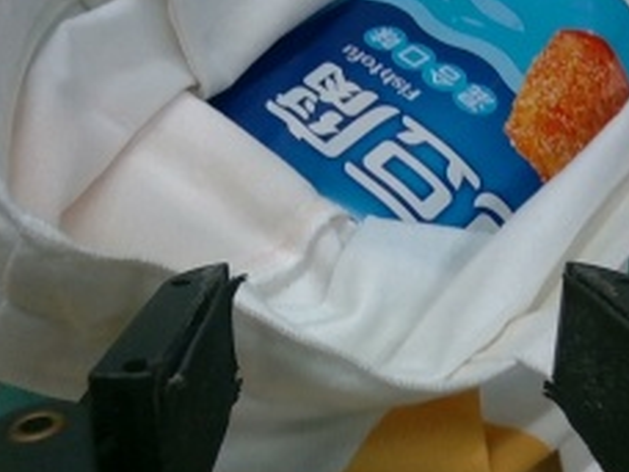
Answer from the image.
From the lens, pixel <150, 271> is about 10.4 cm away.
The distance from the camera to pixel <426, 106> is 22.6 cm.
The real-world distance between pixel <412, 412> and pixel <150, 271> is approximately 7.7 cm.
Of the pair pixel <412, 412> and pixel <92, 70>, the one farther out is pixel <92, 70>.
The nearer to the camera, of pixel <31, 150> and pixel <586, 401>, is pixel <586, 401>.
